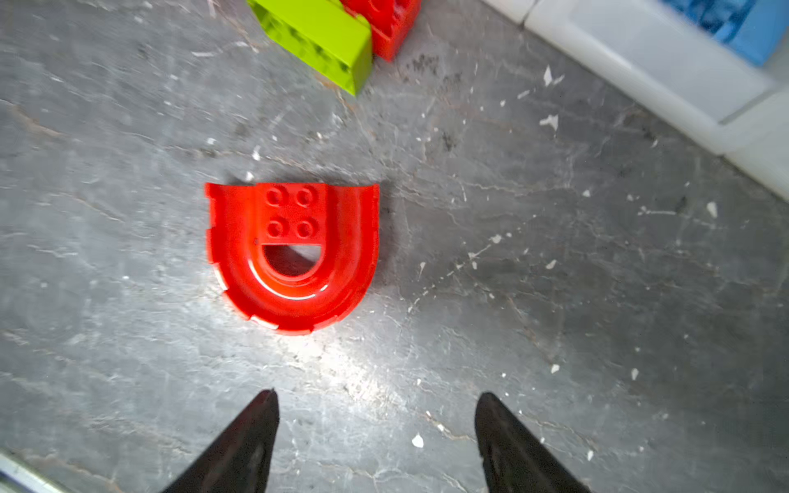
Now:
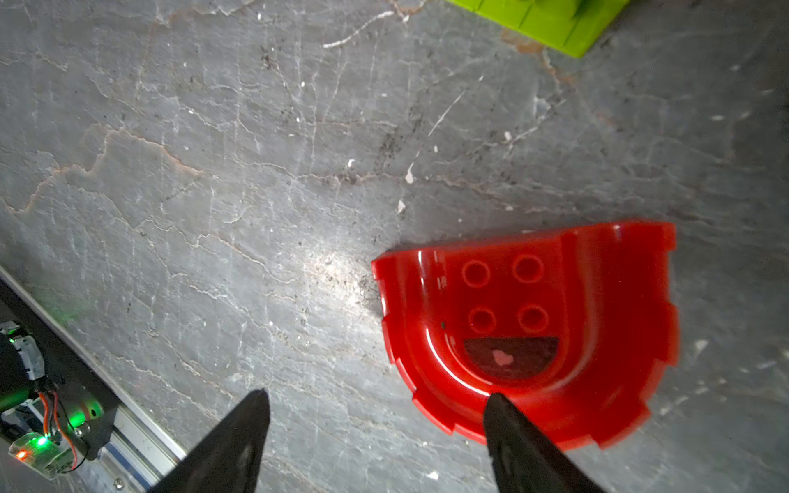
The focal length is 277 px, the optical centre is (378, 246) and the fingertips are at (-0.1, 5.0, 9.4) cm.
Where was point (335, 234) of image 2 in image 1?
[195, 196]
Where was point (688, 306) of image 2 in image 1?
[415, 242]
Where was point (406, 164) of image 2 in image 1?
[253, 146]
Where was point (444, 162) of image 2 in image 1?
[280, 148]
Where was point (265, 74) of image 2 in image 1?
[140, 63]
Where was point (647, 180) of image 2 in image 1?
[391, 169]
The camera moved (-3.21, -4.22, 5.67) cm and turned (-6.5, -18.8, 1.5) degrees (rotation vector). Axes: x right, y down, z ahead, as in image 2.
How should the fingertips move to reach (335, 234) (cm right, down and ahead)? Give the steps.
In image 1: (195, 196)
Lens distortion: small
With the camera's turn undone = (195, 196) rotated by (6.5, 18.8, -1.5) degrees = (302, 175)
Shift in y = 175 - 234 = -59 px
Pixels from centre = 175 - 246 = -71 px
Depth = (focal length · move down - pixels from centre · move ahead) / shift = (277 · (-4.22) - (-71) · 5.67) / (-59) = (-1168.94 - (-402.57)) / (-59) = -766.37 / (-59) = 13.0 cm
Right of the camera = (x - centre x) · depth / focal length = (335 - 378) · 13.0 / 277 = -2.0 cm
Down from the camera = (y - centre y) · depth / focal length = (234 - 246) · 13.0 / 277 = -0.6 cm
Offset = (right, down, depth) - fingertips = (-2.0, -0.6, 13.0) - (-0.1, 5.0, 9.4) = (-1.9, -5.6, 3.6) cm
Between the fingers? no
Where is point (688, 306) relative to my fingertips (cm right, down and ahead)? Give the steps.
In image 1: (415, 242)
Lens distortion: small
With the camera's turn undone = (415, 242) rotated by (6.5, 18.8, -1.5) degrees = (516, 206)
Shift in x = 516 - 688 = -172 px
Pixels from centre = 516 - 378 = 138 px
Depth = (focal length · move right - pixels from centre · move ahead) / shift = (277 · (-3.21) - 138 · 5.67) / (-172) = (-889.17 - 782.46) / (-172) = -1671.63 / (-172) = 9.7 cm
Right of the camera ≈ 11.0 cm
Down from the camera ≈ 2.0 cm
Offset = (right, down, depth) - fingertips = (11.0, 2.0, 9.7) - (-0.1, 5.0, 9.4) = (11.1, -3.0, 0.3) cm
Between the fingers? no
